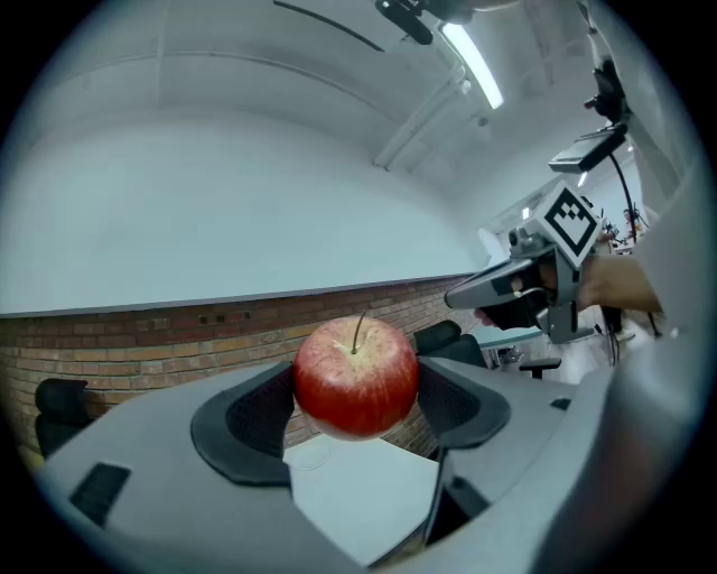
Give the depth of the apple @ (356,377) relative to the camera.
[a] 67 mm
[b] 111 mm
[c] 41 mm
[a]
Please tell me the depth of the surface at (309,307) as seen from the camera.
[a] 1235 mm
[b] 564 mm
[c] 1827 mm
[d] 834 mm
[d]
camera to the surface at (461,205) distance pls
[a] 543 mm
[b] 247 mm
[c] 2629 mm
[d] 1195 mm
[c]
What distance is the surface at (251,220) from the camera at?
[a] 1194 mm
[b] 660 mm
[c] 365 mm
[b]
